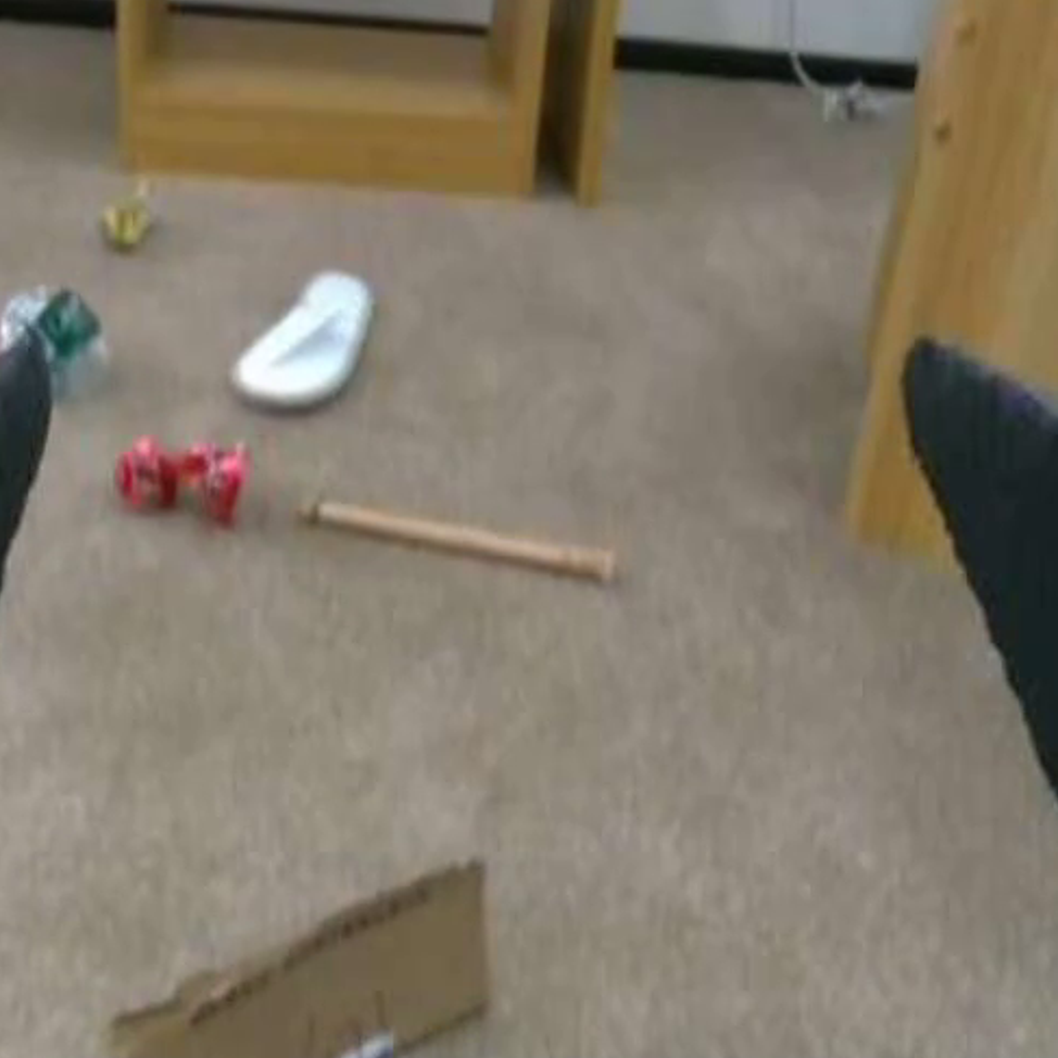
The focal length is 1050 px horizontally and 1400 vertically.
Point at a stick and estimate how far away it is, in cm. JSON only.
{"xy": [389, 526], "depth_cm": 88.7}
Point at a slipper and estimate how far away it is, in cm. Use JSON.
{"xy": [303, 363], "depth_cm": 103.9}
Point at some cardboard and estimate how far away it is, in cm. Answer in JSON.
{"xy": [389, 972], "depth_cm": 54.8}
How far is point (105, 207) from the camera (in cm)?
136.6
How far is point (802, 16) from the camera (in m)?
2.08
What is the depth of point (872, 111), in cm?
200.7
